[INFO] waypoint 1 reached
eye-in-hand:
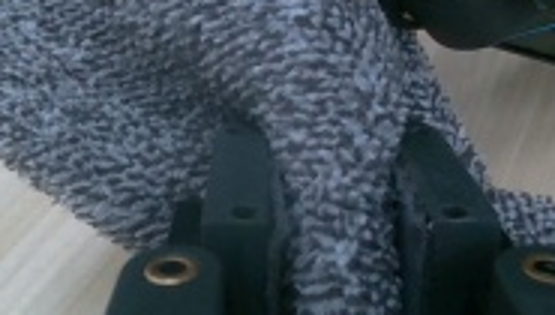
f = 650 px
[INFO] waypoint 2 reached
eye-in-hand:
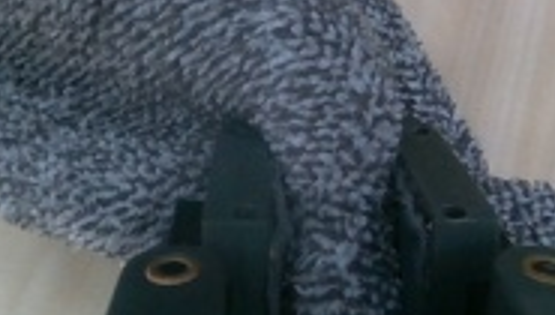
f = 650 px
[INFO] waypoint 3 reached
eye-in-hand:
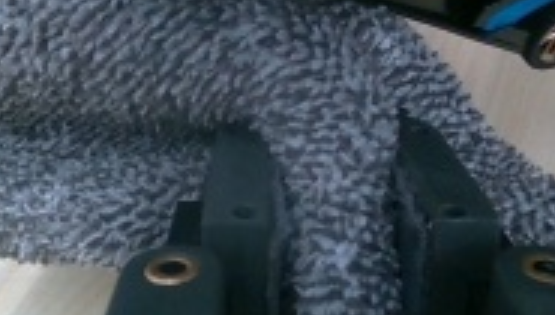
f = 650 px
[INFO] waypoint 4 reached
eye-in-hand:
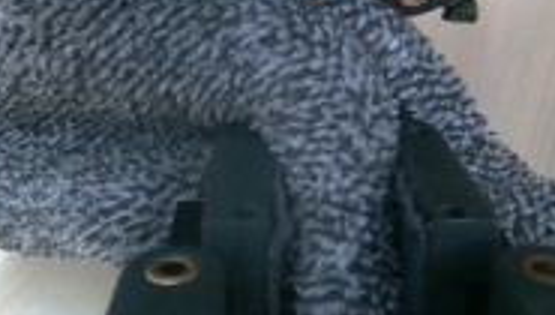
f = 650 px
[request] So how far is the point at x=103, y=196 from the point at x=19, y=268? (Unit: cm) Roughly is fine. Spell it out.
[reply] eight centimetres
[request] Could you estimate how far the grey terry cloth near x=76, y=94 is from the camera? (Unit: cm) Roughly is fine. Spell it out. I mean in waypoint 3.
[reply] ten centimetres
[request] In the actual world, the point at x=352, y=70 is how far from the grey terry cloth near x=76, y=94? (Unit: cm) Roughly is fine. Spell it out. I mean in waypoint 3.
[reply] four centimetres
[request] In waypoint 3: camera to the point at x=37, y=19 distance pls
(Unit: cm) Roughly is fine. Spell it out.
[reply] nine centimetres
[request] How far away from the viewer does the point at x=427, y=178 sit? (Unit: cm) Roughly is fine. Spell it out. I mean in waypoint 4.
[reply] eight centimetres
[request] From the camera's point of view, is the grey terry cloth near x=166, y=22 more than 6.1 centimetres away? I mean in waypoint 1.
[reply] yes
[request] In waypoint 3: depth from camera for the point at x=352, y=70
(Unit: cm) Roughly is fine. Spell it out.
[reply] nine centimetres
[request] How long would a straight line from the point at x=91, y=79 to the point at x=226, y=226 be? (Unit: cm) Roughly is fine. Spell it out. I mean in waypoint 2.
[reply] four centimetres
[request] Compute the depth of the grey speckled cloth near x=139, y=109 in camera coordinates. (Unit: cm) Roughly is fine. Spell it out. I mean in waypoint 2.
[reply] ten centimetres
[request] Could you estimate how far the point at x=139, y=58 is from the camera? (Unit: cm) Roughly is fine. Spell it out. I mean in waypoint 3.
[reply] nine centimetres
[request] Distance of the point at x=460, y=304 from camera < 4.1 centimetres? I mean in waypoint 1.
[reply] no
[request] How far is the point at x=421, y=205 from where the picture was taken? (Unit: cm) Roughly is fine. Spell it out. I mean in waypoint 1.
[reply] seven centimetres
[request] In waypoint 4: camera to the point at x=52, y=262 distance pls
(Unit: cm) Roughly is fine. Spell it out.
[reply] seventeen centimetres
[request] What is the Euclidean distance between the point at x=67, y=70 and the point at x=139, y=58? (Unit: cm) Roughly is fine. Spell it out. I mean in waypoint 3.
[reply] one centimetre
